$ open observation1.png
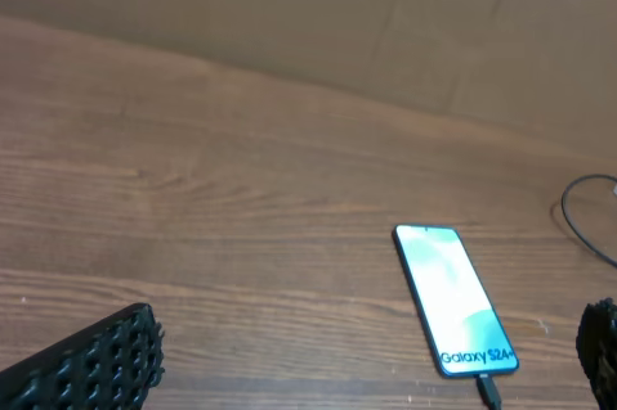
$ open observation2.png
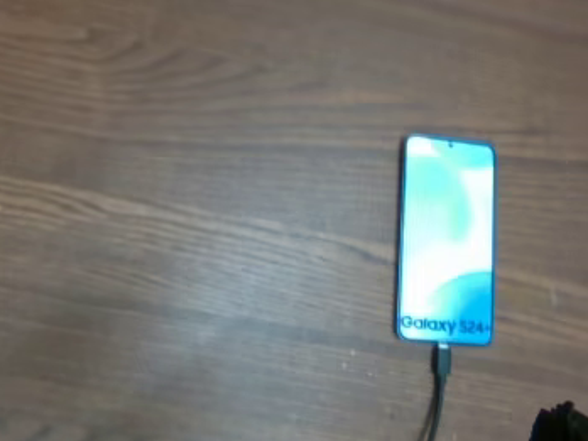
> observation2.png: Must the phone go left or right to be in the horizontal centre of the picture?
left
